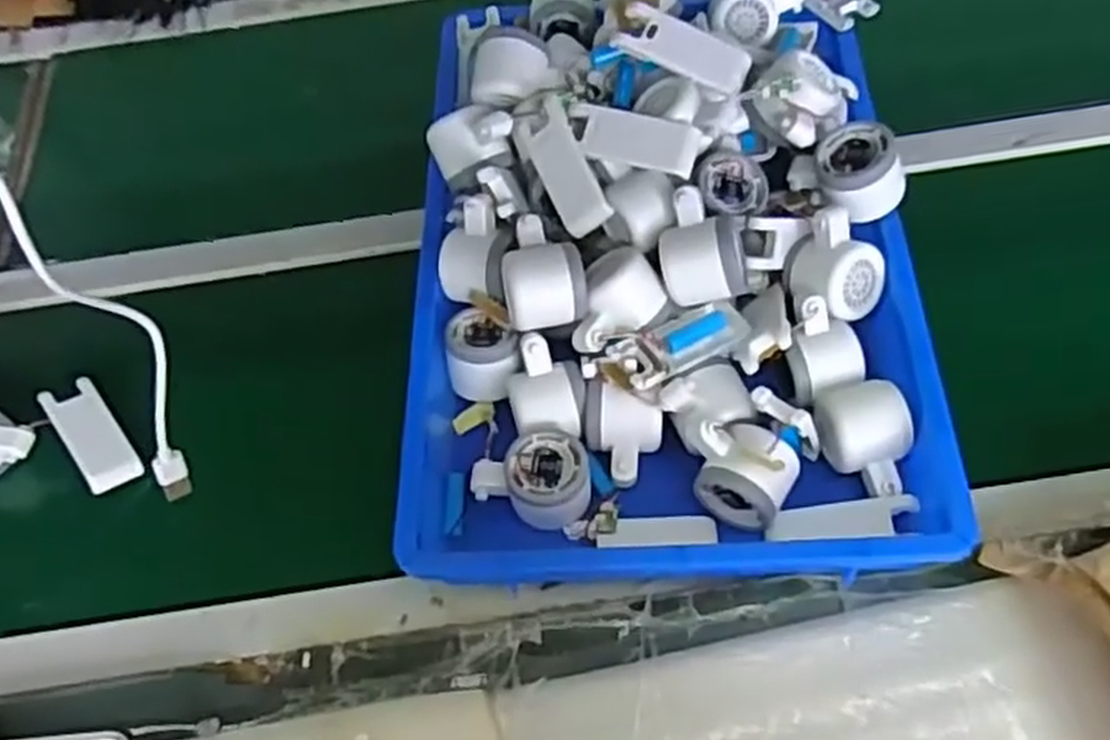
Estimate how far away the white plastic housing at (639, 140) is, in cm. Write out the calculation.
Endpoints: (572, 113), (706, 140)
Physical size ≈ 10.1 cm
Size in pixels = √((706 - 572)² + (140 - 113)²) = 137 px
Focal length ≈ 910 px
Distance = focal length · physical size / size in pixels = 910 · 10.1 / 137 = 67.1 cm
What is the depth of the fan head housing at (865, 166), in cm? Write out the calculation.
Endpoints: (859, 122), (859, 224)
Physical size ≈ 7.7 cm
Size in pixels = 224 - 122 = 102 px
Distance = focal length · physical size / size in pixels = 910 · 7.7 / 102 = 68.7 cm
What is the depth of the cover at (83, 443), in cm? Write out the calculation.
Endpoints: (43, 391), (105, 494)
Physical size ≈ 9.4 cm
Size in pixels = √((105 - 43)² + (494 - 391)²) = 120 px
Distance = focal length · physical size / size in pixels = 910 · 9.4 / 120 = 71.3 cm
